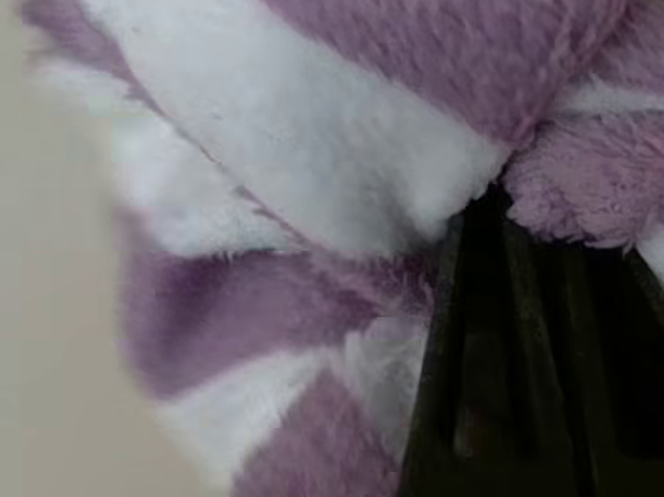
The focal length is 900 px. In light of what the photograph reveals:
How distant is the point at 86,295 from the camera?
0.617 feet

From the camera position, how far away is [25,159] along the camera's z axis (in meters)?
0.20

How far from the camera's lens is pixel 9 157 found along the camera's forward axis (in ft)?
0.64

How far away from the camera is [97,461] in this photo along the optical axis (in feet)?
0.59

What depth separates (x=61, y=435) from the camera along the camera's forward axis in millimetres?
184

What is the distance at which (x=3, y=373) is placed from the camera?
0.19 metres

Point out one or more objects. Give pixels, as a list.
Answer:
- purple-and-white striped towel (355,67)

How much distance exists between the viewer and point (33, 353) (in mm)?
188

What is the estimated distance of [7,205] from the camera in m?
0.19
